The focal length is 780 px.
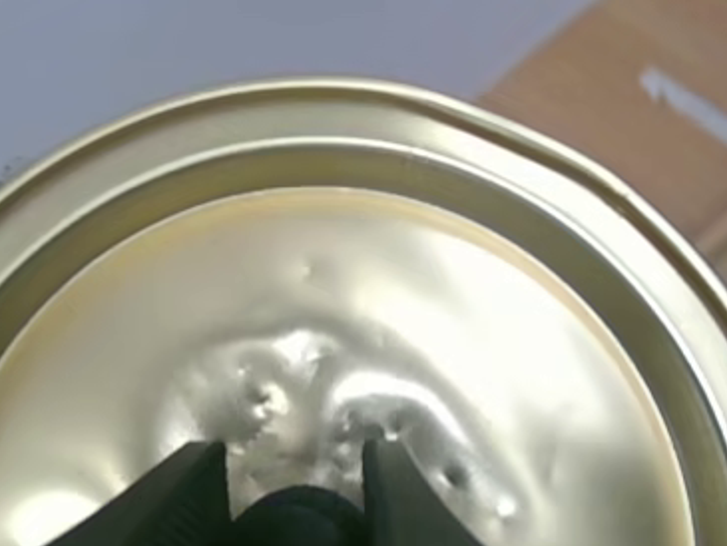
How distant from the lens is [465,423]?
146 millimetres

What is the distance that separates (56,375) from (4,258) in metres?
0.025

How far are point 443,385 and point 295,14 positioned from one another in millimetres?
287

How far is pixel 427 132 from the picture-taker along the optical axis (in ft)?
0.485

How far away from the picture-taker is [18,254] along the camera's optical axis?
15.0 cm

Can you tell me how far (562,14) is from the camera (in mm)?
426

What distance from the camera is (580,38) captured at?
0.425 m

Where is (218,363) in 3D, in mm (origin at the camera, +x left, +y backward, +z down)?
(28, -151, 18)

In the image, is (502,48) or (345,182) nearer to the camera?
(345,182)

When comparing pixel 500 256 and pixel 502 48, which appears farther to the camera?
pixel 502 48

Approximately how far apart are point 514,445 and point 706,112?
303 mm

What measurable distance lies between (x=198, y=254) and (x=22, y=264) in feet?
0.109

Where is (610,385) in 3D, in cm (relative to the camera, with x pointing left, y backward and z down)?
(-4.7, -14.5, 2.1)

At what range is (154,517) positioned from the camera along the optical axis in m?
0.096

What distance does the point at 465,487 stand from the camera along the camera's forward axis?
144 millimetres

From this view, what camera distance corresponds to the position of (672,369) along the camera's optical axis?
138mm

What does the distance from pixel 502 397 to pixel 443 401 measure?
11mm

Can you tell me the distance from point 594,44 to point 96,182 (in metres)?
0.340

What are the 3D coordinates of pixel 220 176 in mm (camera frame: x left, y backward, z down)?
(28, -154, -19)

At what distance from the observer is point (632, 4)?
42.7cm
